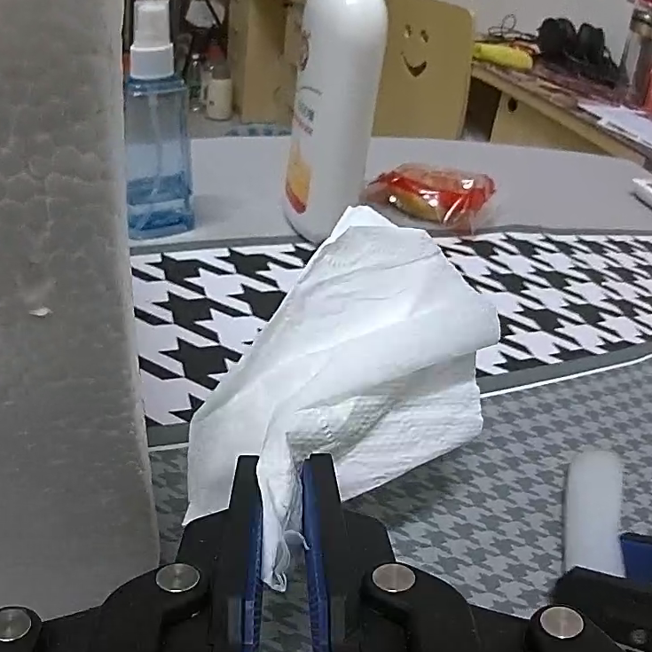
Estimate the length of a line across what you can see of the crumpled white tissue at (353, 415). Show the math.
Actual size ≈ 5.5 cm
Edges: (254, 340), (421, 466)
Size in the image = √((421 − 254)² + (466 − 340)²) = 209 px
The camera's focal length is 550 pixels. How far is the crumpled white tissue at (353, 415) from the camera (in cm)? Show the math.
Depth = focal length × actual size / size in the image = 550 × 5.5 / 209 = 14.5 cm
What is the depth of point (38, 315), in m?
0.074
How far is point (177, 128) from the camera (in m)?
0.269
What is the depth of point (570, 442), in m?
0.203
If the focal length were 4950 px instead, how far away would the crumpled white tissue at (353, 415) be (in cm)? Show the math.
Depth = focal length × actual size / size in the image = 4950 × 5.5 / 209 = 130.3 cm
